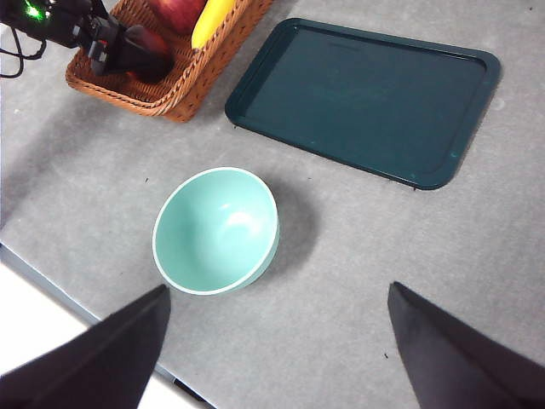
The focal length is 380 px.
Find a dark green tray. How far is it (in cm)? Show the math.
Pixel: (387, 106)
Edge pixels: (257, 55), (474, 127)
Size in pixels = √((474 - 257)² + (127 - 55)²) = 229 px
Physical size ≈ 26.5 cm
Distance = focal length × physical size / size in pixels = 380 × 26.5 / 229 = 44.0 cm
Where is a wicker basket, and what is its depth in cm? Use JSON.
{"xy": [174, 98], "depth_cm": 41.4}
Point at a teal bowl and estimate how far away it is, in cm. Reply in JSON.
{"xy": [216, 233], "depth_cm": 39.5}
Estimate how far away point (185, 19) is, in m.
0.502
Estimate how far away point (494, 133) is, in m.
0.360
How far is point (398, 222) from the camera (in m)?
0.351
